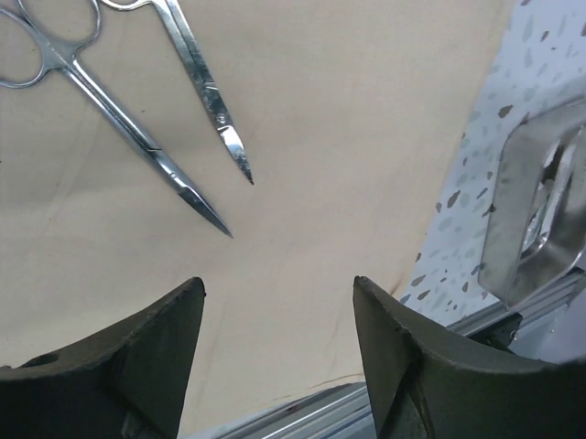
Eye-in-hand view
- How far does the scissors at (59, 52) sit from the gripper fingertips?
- 13.6 cm
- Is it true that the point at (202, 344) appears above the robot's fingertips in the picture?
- no
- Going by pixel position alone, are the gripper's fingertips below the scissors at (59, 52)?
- yes
